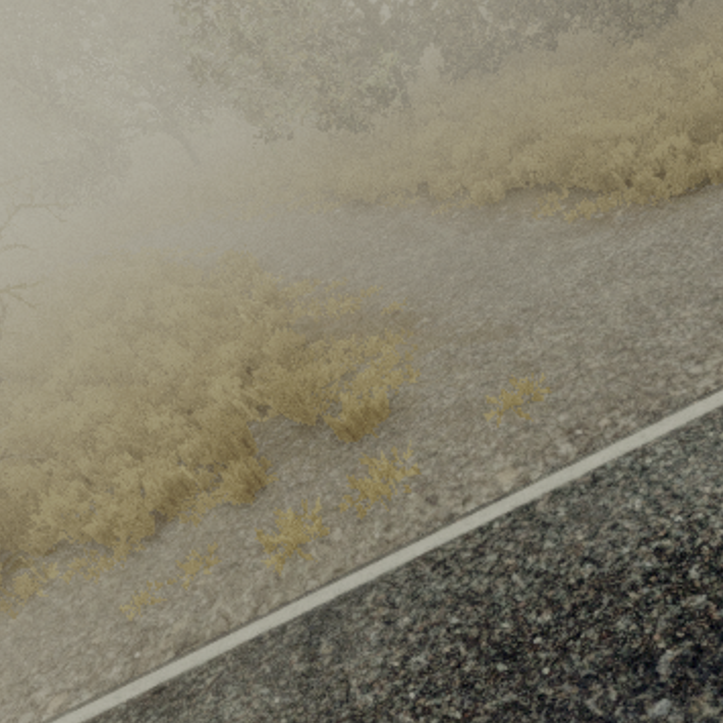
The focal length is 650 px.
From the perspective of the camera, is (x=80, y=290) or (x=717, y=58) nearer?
(x=717, y=58)

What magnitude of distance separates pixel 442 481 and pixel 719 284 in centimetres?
333

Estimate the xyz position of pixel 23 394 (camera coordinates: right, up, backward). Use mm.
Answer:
(-6019, -708, -12638)

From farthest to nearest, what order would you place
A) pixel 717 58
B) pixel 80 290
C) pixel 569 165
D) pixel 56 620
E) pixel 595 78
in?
pixel 80 290, pixel 595 78, pixel 717 58, pixel 569 165, pixel 56 620

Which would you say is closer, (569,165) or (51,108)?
(569,165)

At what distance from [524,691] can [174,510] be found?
4634 millimetres

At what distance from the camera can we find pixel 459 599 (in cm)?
393

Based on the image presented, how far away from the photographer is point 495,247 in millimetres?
9843

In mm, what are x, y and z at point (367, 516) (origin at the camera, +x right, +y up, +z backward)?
(66, -1328, -5410)

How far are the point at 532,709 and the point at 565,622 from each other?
556 millimetres

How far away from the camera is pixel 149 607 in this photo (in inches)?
223

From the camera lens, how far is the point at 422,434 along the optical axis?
610cm

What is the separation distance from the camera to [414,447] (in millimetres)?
5982

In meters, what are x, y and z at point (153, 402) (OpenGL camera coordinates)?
(-2.60, -0.59, -8.72)

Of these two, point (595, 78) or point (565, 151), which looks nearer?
point (565, 151)

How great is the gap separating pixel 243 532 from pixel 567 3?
629 inches

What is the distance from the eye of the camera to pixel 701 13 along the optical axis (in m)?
15.2

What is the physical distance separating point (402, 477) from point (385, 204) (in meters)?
9.66

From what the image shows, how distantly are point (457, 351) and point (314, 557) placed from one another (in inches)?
117

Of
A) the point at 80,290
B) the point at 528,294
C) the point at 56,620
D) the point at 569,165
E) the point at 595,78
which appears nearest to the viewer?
the point at 56,620

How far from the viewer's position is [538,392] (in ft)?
19.2

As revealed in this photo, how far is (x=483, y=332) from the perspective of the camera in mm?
7306

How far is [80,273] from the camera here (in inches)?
836
